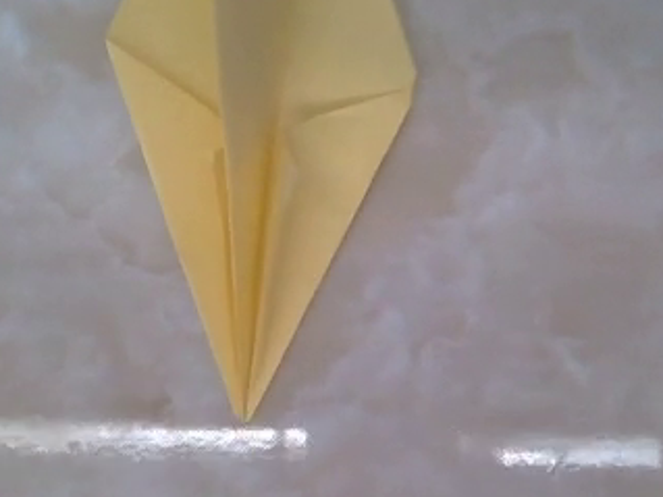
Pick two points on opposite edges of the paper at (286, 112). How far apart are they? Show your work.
Real span ~ 9.8 cm
Opposite edges: (145, 160), (413, 71)
Span in the image = sqrt((413 - 145)**2 + (160 - 71)**2) = 282 px
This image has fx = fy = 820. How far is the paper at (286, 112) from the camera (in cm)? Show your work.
Depth = focal length * real span / span in the image = 820 * 9.8 / 282 = 28.5 cm
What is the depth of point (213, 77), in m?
0.283
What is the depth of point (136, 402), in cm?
28.1
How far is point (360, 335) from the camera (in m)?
0.285
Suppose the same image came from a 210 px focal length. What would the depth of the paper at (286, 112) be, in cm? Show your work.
Depth = focal length * real span / span in the image = 210 * 9.8 / 282 = 7.3 cm
